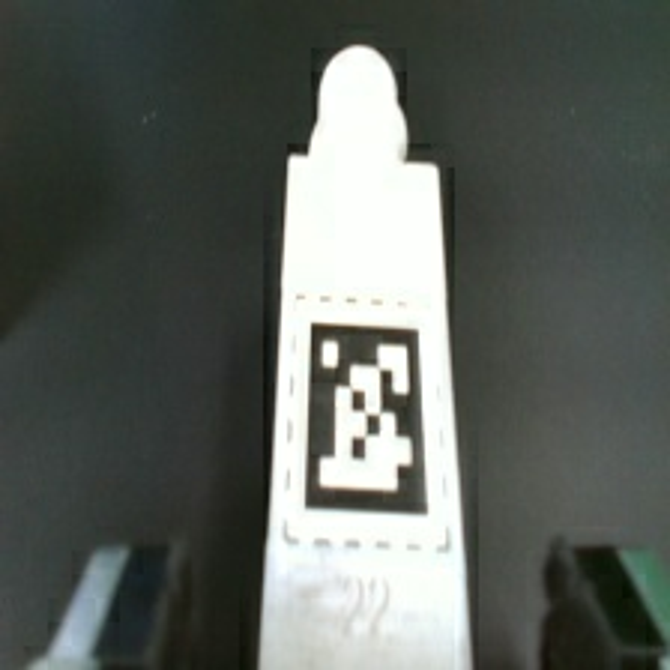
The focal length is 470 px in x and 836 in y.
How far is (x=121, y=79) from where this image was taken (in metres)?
0.143

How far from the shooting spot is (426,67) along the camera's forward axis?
150 mm

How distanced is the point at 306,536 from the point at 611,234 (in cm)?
10.7

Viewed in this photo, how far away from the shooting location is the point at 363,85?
0.101 metres

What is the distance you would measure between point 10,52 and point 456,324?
14.0cm

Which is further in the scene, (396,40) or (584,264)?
(396,40)

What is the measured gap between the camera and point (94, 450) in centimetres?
10.8

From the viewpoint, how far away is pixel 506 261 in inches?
5.08

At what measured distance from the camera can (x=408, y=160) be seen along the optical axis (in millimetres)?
139

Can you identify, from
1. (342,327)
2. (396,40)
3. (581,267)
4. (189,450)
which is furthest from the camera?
(396,40)

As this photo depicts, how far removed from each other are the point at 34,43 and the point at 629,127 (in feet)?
0.604

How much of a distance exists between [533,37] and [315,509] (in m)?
0.127

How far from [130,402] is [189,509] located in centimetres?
2.2

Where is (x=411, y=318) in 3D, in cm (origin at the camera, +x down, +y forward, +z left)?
(-0.1, 8.6, -1.3)

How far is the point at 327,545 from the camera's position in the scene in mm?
73

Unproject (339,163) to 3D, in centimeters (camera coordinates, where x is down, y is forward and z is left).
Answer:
(-1.8, 9.1, 0.0)

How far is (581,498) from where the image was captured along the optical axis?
0.359ft

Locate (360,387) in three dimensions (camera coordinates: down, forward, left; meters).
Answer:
(0.006, 0.082, -0.004)

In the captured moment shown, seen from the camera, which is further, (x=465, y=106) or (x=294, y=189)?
(x=465, y=106)

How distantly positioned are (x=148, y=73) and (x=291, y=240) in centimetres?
8.0

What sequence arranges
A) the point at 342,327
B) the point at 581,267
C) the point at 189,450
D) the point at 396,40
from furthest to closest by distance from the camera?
the point at 396,40 → the point at 581,267 → the point at 189,450 → the point at 342,327

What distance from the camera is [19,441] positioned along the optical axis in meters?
0.108
